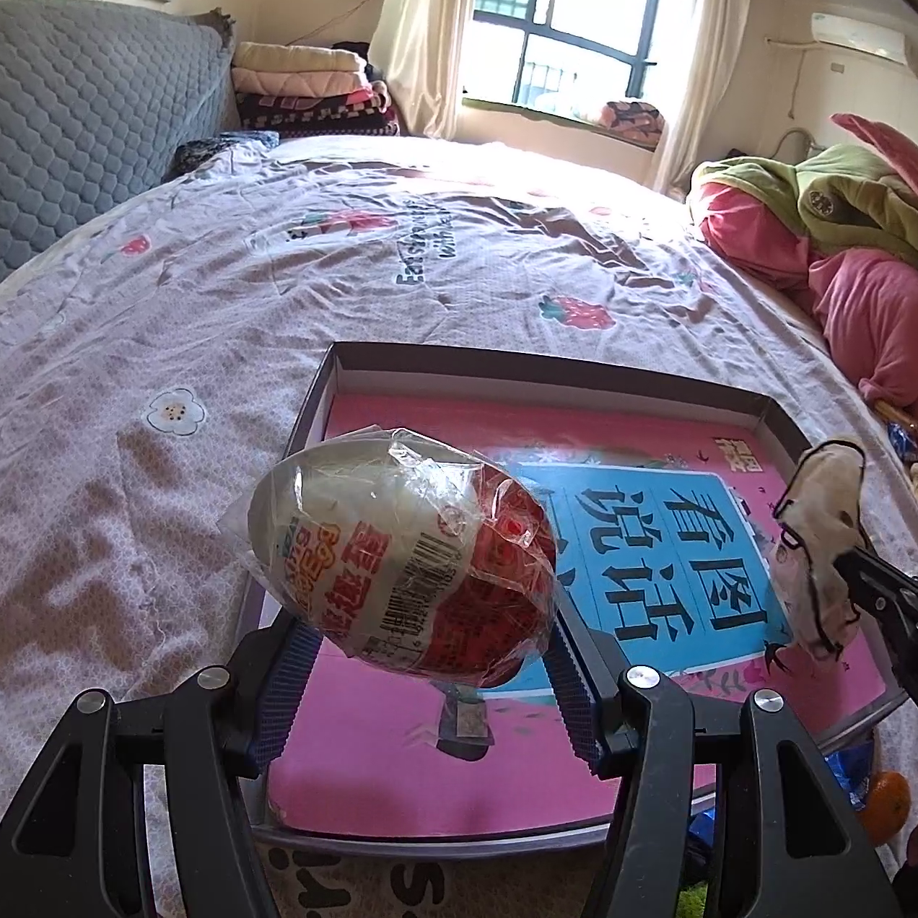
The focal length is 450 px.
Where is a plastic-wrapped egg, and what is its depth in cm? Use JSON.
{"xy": [405, 558], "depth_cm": 7.8}
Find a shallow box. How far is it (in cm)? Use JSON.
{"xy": [553, 366], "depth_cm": 24.7}
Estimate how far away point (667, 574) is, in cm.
17.7
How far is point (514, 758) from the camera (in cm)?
12.3
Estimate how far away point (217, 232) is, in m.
0.388
